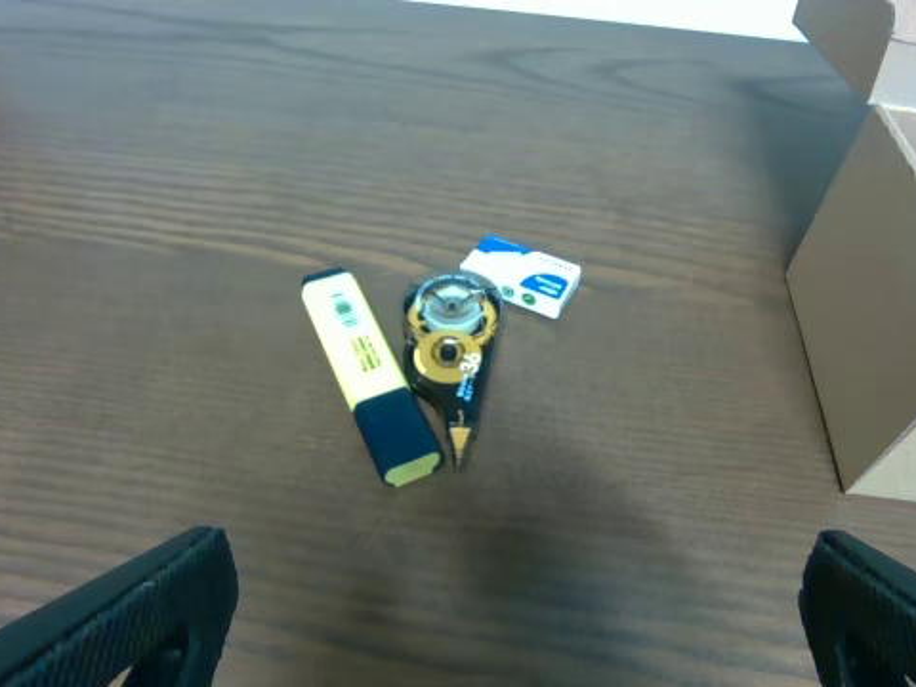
1. Please estimate the fingertips' distance from the highlighter near x=367, y=378.
The highlighter near x=367, y=378 is 16.9 cm away.
